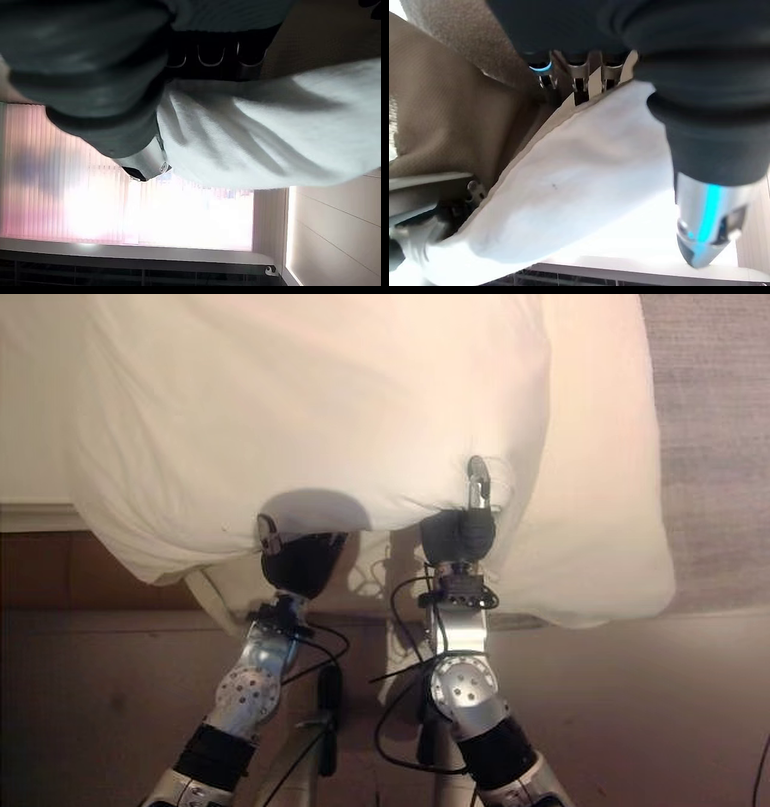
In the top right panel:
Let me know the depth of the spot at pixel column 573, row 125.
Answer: The spot at pixel column 573, row 125 sits 12.4 cm from the camera.
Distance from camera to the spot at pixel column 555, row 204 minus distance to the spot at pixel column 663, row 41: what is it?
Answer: The front-to-back separation from the spot at pixel column 663, row 41 back to the spot at pixel column 555, row 204 is 6.7 cm.
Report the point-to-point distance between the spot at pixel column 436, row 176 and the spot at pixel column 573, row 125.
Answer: From the spot at pixel column 436, row 176 to the spot at pixel column 573, row 125 it is 10.9 cm.
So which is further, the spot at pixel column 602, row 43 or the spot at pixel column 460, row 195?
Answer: As for the spot at pixel column 602, row 43 and the spot at pixel column 460, row 195, the farther away is the spot at pixel column 460, row 195.
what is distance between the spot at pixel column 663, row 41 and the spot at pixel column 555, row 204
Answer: The 3D distance between the spot at pixel column 663, row 41 and the spot at pixel column 555, row 204 comes to 10.5 cm.
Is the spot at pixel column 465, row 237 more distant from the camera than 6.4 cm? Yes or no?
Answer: Yes.
